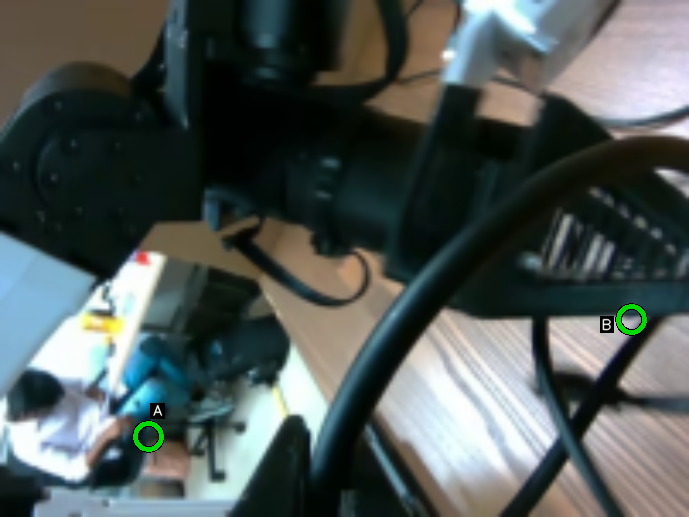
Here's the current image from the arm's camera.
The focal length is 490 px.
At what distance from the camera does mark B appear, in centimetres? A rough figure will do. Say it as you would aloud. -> Thirty-eight centimetres
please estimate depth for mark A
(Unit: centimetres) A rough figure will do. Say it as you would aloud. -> Two hundred fifty-five centimetres
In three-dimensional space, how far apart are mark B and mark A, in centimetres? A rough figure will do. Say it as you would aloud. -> Two hundred sixty-seven centimetres
